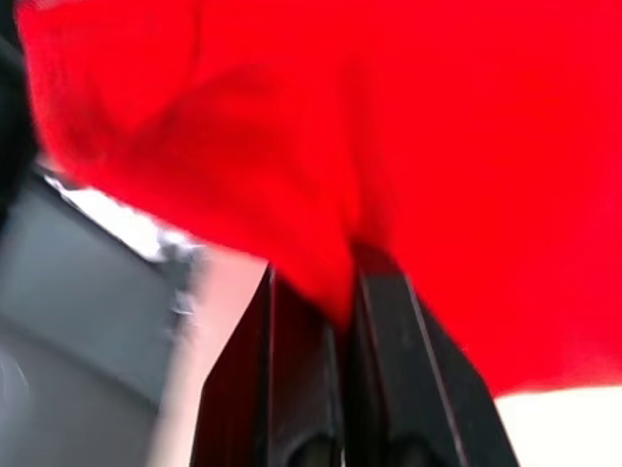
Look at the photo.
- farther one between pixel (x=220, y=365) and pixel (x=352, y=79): pixel (x=352, y=79)
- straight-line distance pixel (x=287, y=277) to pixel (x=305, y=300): 0.4 centimeters
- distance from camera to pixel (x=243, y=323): 6.7 centimeters
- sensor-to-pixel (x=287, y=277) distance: 6.9 centimeters
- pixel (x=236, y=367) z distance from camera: 6.2 centimeters
